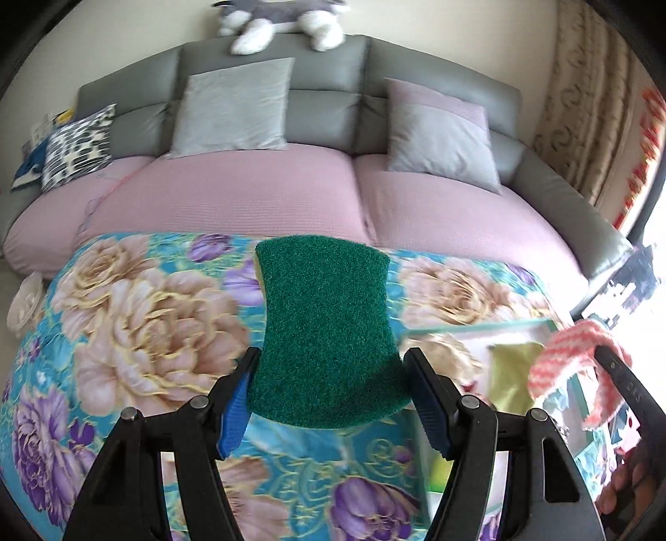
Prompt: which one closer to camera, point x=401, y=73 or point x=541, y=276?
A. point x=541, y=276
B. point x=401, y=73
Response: A

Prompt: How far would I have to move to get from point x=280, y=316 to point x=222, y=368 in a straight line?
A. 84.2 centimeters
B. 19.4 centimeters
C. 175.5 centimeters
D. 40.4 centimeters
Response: B

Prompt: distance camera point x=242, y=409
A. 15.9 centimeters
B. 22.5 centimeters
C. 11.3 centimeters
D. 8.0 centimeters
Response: D

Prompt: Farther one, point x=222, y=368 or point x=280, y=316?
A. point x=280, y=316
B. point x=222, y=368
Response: B

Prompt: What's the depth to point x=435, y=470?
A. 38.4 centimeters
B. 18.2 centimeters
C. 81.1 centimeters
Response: B

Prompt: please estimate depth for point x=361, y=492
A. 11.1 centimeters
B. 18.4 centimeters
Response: B

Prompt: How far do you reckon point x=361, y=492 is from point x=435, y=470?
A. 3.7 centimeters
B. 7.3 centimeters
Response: B

